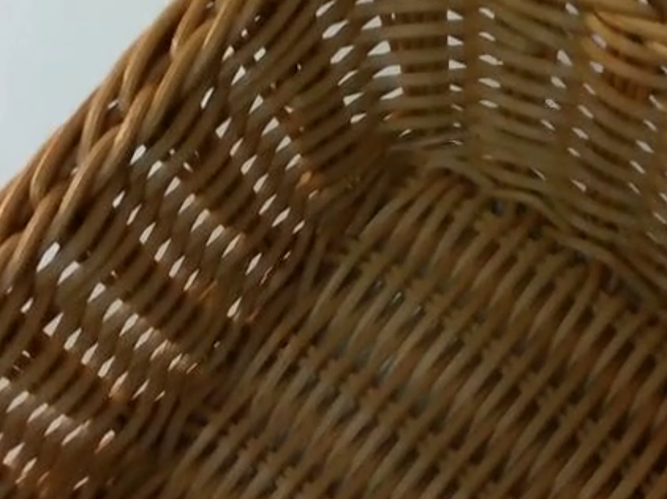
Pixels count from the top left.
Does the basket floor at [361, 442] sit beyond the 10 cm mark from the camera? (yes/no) Yes.
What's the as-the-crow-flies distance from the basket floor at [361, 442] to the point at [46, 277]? Approx. 7.3 cm.
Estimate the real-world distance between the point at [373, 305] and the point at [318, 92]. Approx. 4.8 cm.
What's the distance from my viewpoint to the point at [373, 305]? Approx. 21.5 cm.
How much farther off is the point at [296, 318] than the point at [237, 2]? Approx. 3.2 cm.
